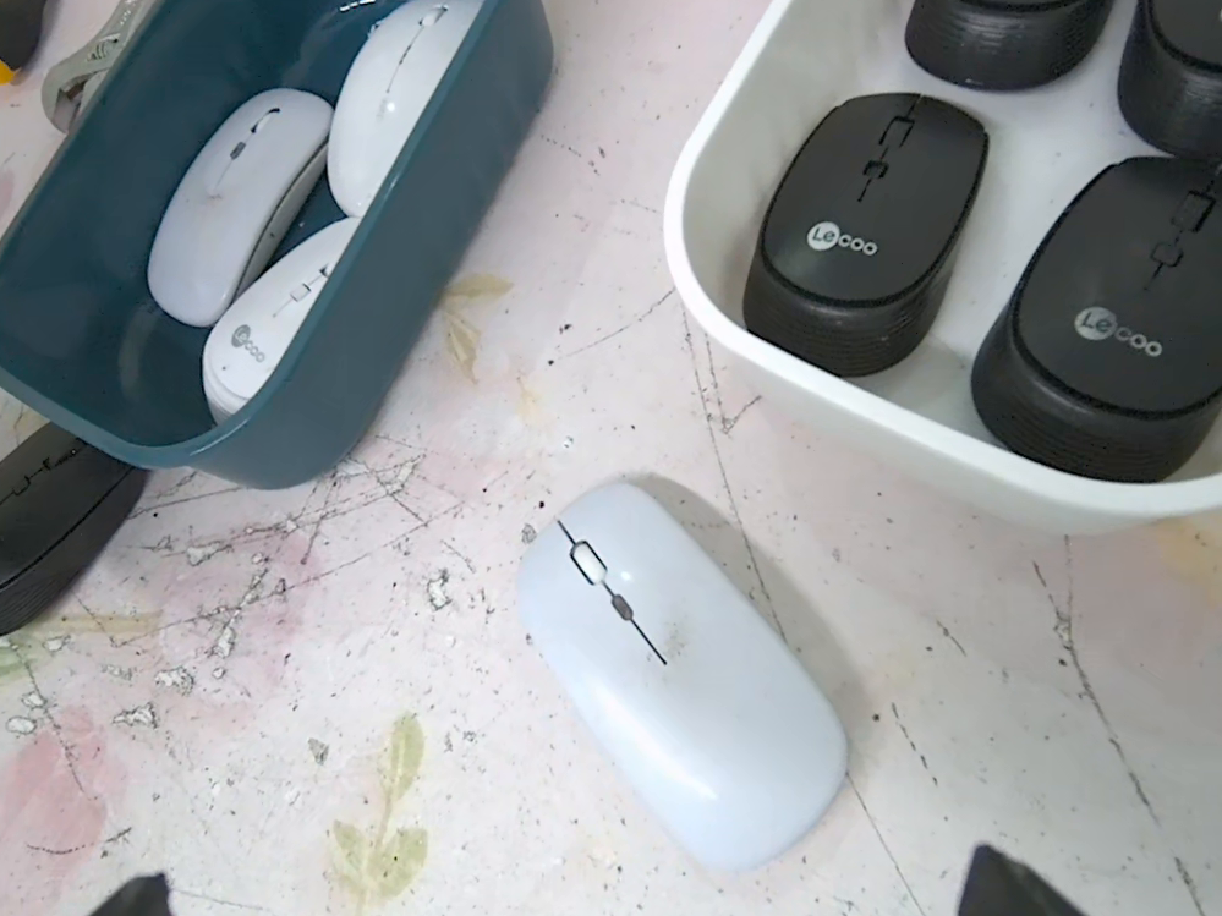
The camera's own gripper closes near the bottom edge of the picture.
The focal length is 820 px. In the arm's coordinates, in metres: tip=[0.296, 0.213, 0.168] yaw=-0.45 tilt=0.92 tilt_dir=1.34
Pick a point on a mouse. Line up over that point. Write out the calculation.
Mouse: pixel (677, 667)
Spot straight below the gripper: (719, 879)
Offset right in the image: about -0.006 m
Offset up in the image: about 0.050 m
Image right, in the arm's axes = (cos(yaw), sin(yaw)) = (cos(-0.45), sin(-0.45)) = (0.900, -0.435)
Image up, in the arm's axes = (-sin(yaw), cos(yaw)) = (0.435, 0.900)
Move = offset right * image right + offset up * image up = -0.006 * (0.900, -0.435) + 0.050 * (0.435, 0.900) = (0.016, 0.048) m
Goal = tip + move = (0.296, 0.213) + (0.016, 0.048) = (0.312, 0.261) m
Distance to move = sqrt(0.016^2 + 0.048^2) = 0.051 m
Lined up already (within 0.02 m)? 0.051 >= 0.02, so no
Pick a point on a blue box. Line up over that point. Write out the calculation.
Blue box: pixel (114, 239)
Spot straight below the gripper: (719, 879)
Offset right in the image: about -0.238 m
Offset up in the image: about 0.227 m
Image right, in the arm's axes = (cos(yaw), sin(yaw)) = (cos(-0.45), sin(-0.45)) = (0.900, -0.435)
Image up, in the arm's axes = (-sin(yaw), cos(yaw)) = (0.435, 0.900)
Move = offset right * image right + offset up * image up = -0.238 * (0.900, -0.435) + 0.227 * (0.435, 0.900) = (-0.115, 0.308) m
Goal = tip + move = (0.296, 0.213) + (-0.115, 0.308) = (0.181, 0.521) m
Distance to move = sqrt((-0.115)^2 + 0.308^2) = 0.329 m
Lined up already (within 0.02 m)? 0.329 >= 0.02, so no
